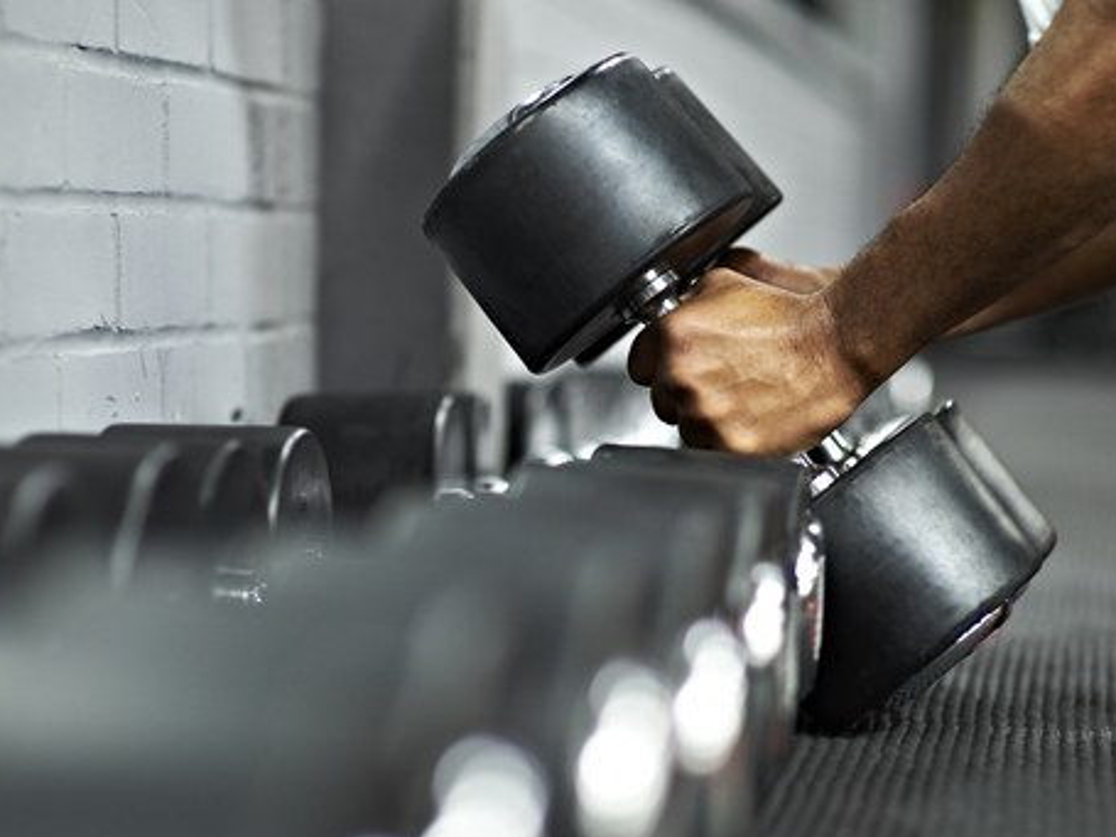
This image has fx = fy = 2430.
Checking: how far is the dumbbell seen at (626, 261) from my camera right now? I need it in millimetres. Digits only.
1005
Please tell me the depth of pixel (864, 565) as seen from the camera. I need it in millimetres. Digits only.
987
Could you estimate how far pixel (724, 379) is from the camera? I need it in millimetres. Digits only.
1051
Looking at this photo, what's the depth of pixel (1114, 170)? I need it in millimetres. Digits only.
969
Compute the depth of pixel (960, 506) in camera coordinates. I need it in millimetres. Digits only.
996
